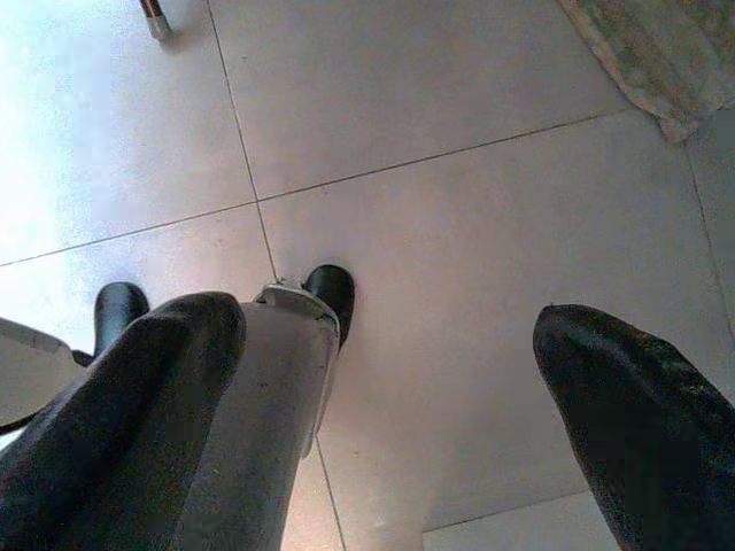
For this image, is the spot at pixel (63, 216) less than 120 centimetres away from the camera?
yes

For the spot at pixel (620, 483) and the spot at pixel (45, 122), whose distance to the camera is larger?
the spot at pixel (45, 122)

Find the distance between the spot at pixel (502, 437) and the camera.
approximately 63 centimetres

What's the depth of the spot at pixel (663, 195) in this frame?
approximately 62 centimetres

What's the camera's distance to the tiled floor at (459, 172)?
approximately 61 centimetres

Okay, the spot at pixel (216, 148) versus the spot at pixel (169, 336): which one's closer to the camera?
the spot at pixel (169, 336)

